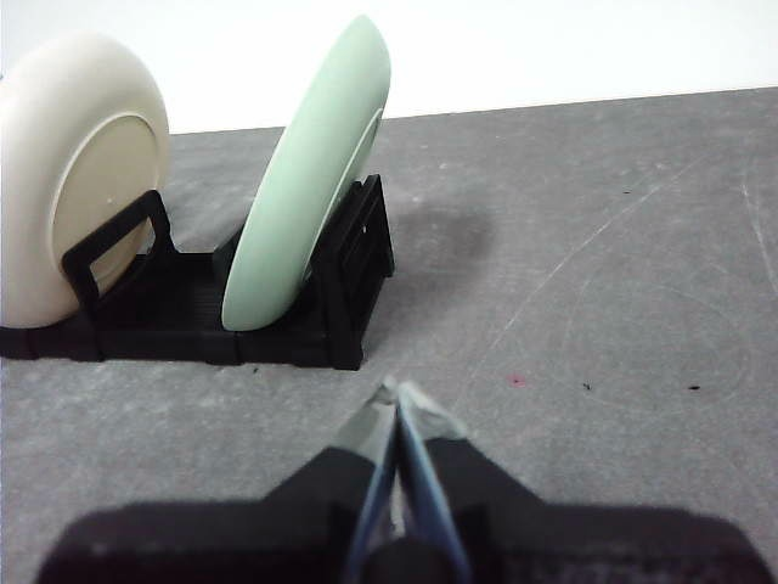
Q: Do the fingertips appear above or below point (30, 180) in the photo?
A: Below
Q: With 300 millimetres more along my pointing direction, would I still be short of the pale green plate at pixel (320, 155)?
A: No
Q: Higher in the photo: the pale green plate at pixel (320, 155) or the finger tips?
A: The pale green plate at pixel (320, 155)
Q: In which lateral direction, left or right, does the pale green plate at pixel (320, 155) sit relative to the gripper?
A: Left
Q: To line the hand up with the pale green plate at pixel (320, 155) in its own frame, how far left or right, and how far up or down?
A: Left: 35 millimetres, up: 40 millimetres
